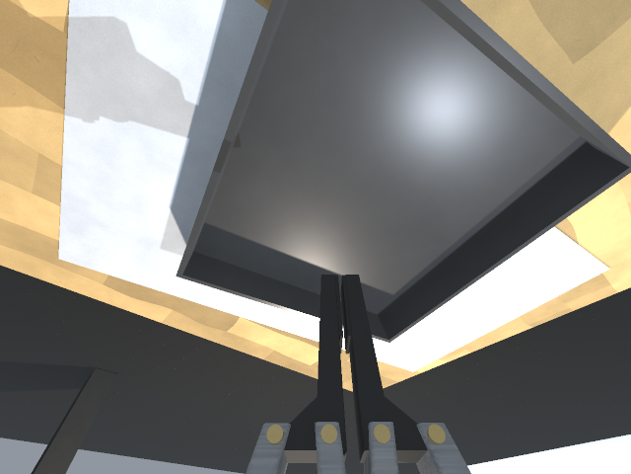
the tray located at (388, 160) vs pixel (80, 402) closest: tray located at (388, 160)
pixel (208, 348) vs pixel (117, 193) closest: pixel (117, 193)
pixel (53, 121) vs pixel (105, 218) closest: pixel (53, 121)
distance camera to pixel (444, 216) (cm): 24
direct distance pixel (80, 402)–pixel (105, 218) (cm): 212
